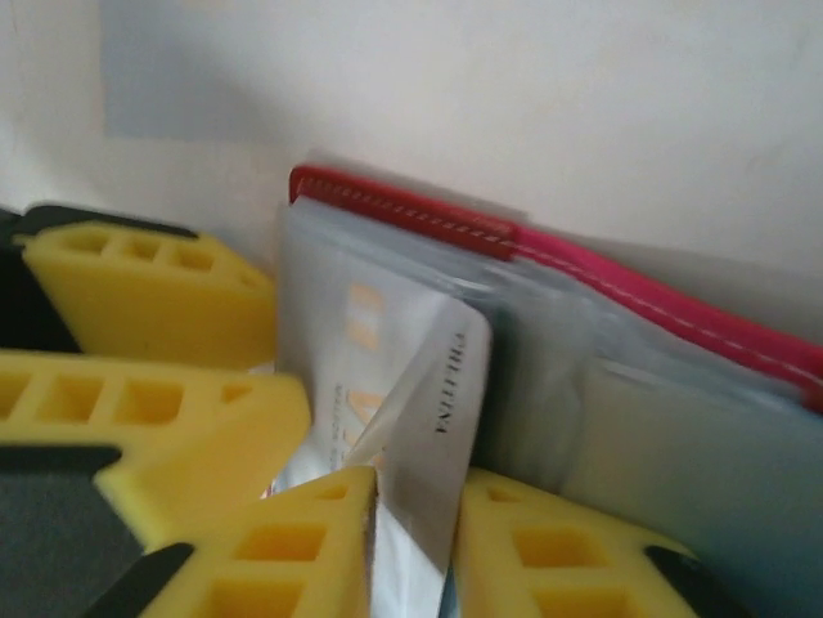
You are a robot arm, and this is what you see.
In this frame, does nudging the gripper right put more distance between it and the card holder seen at (617, 277)? Yes or no?
No
Which direction on screen, down or up, brings the pale grey credit card seen at (444, 399) to the card holder seen at (617, 277)?
up
If the pale grey credit card seen at (444, 399) stays put, which way does the card holder seen at (617, 277) go to reach it, right or left?
left
